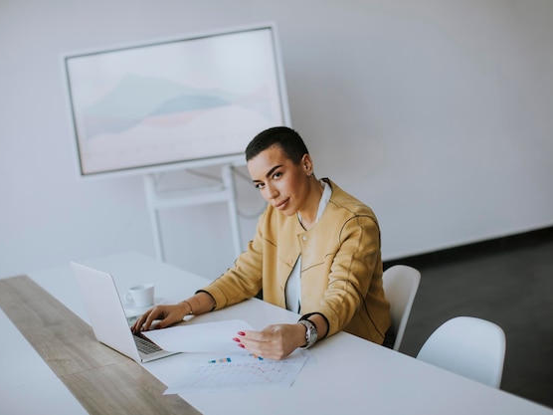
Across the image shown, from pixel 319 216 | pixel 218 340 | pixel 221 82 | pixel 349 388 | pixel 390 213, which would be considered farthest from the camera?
pixel 390 213

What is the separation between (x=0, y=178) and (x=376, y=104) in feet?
8.67

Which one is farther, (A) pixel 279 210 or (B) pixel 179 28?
(B) pixel 179 28

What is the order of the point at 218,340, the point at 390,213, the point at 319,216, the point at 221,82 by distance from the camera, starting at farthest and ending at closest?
the point at 390,213, the point at 221,82, the point at 319,216, the point at 218,340

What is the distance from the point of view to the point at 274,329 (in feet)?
5.12

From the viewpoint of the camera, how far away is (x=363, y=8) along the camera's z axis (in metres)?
4.87

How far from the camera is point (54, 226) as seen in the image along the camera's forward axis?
4532 mm

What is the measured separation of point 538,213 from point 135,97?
133 inches

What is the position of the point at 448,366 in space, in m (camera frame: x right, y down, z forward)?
(0.42, 0.39, 1.64)

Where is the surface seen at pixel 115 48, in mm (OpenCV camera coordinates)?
(-929, -920, 3935)

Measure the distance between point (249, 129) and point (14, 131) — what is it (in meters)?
1.58

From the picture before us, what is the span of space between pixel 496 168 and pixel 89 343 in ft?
13.7

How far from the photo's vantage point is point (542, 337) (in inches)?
131

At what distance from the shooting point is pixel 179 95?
3.99 metres

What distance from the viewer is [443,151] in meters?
5.17

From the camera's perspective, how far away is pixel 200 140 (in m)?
4.03

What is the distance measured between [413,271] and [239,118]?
218 cm

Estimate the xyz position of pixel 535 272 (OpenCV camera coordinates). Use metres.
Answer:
(1.71, 0.43, 4.47)

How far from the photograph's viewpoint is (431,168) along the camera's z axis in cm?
516

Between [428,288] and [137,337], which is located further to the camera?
[428,288]

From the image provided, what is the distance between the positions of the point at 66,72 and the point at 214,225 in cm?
149

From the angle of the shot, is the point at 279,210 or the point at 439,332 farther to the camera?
the point at 279,210

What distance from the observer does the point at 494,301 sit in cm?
397
